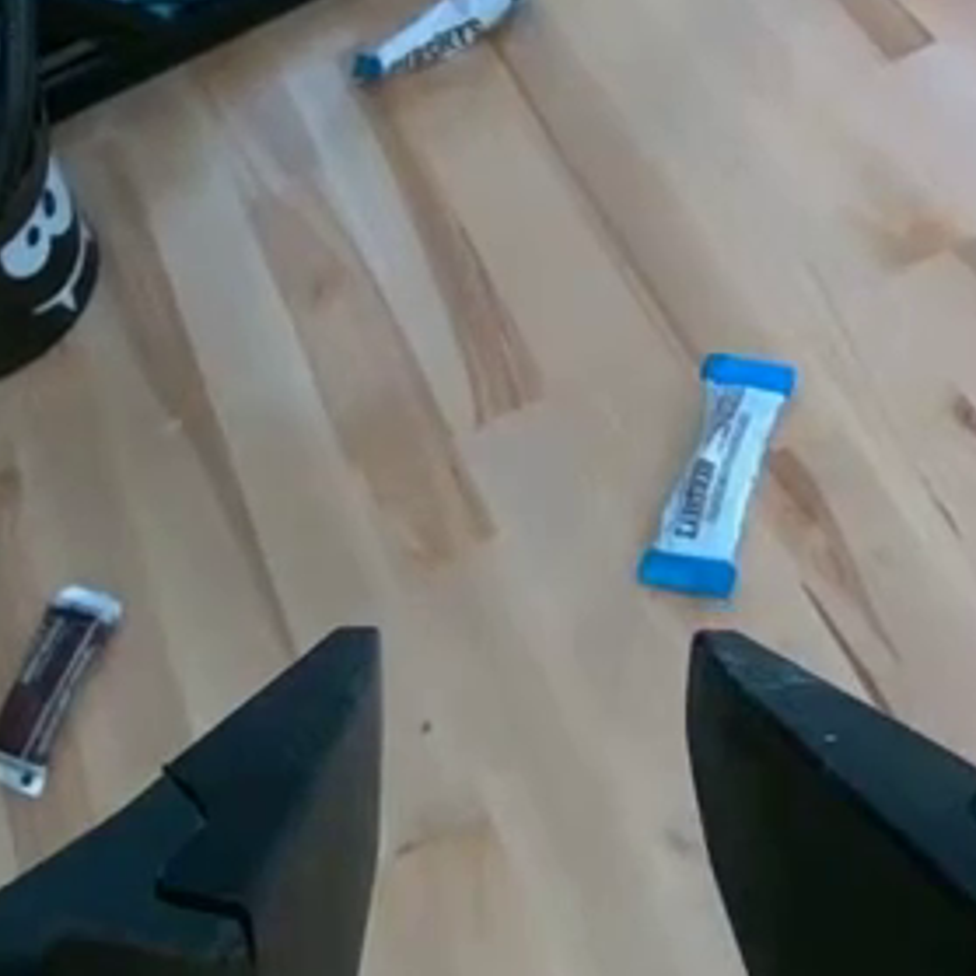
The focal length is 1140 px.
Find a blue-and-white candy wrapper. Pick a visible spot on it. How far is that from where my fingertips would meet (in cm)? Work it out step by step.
Where the fingertips would meet: at (565, 702), depth ≈ 10.9 cm
Blue-and-white candy wrapper: at (690, 554), depth ≈ 40.0 cm
Forward = object depth - fingertip depth = 40.0 - 10.9 = 29.1 cm
Right of the fingertips ≈ 7.2 cm
Down from the fingertips ≈ -0.2 cm
Distance = √(forward² + right² + down²) = √(29.1² + 7.2² + (-0.2)²) = 30.0 cm
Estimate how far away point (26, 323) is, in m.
0.504
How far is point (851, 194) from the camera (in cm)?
46.5
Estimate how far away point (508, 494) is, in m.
0.439
